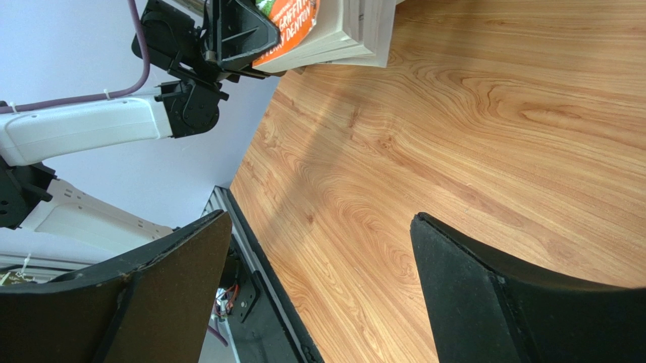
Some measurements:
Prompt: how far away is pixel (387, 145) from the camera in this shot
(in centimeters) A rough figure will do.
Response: Around 43 centimeters.

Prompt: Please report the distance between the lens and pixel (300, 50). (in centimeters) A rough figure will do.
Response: Around 27 centimeters.

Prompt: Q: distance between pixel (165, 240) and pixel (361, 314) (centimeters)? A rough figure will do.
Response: Around 33 centimeters.

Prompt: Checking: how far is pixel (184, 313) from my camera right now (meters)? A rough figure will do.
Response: Around 0.10 meters.

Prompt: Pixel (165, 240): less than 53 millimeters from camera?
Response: No.

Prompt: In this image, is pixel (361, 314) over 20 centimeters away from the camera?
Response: Yes.

